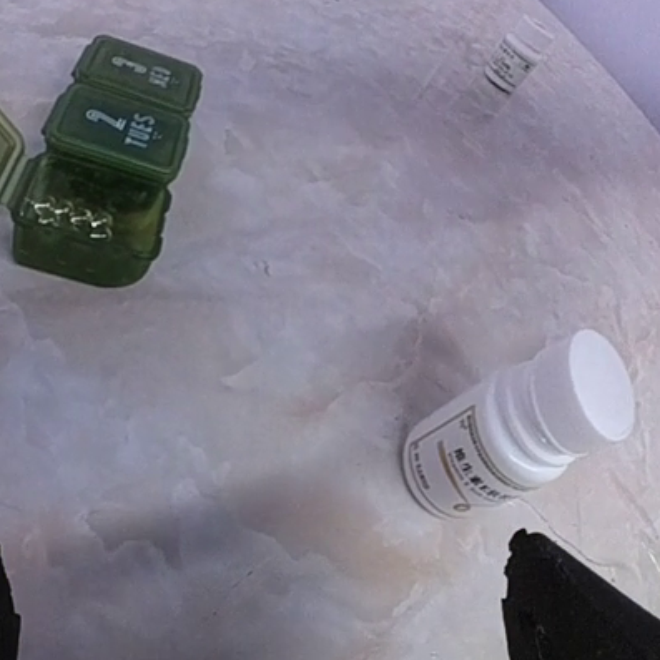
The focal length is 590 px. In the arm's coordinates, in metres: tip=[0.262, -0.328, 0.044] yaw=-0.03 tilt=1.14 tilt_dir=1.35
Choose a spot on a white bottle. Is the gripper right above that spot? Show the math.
White bottle: pixel (512, 433)
Spot straight below the gripper: (194, 600)
Error right in the picture ≈ 0.065 m
Error up in the picture ≈ 0.033 m
Picture right, in the arm's axes = (cos(yaw), sin(yaw)) = (cos(-0.03), sin(-0.03)) = (1.000, -0.030)
Picture up, in the arm's axes = (-sin(yaw), cos(yaw)) = (0.030, 1.000)
Move = error right × picture right + error up × picture up = 0.065 × (1.000, -0.030) + 0.033 × (0.030, 1.000) = (0.066, 0.031) m
New position = tip + move = (0.262, -0.328) + (0.066, 0.031) = (0.328, -0.297) m
Distance to move = √(0.066² + 0.031²) = 0.073 m
Lined up (within 0.02 m)? 0.073 ≥ 0.02, so no
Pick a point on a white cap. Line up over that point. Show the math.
White cap: pixel (579, 379)
Spot straight below the gripper: (194, 600)
Error right in the picture ≈ 0.067 m
Error up in the picture ≈ 0.036 m
Picture right, in the arm's axes = (cos(yaw), sin(yaw)) = (cos(-0.03), sin(-0.03)) = (1.000, -0.030)
Picture up, in the arm's axes = (-sin(yaw), cos(yaw)) = (0.030, 1.000)
Move = error right × picture right + error up × picture up = 0.067 × (1.000, -0.030) + 0.036 × (0.030, 1.000) = (0.068, 0.034) m
New position = tip + move = (0.262, -0.328) + (0.068, 0.034) = (0.330, -0.294) m
Distance to move = √(0.068² + 0.034²) = 0.076 m
Lined up before the move (within 0.02 m)? 0.076 ≥ 0.02, so no
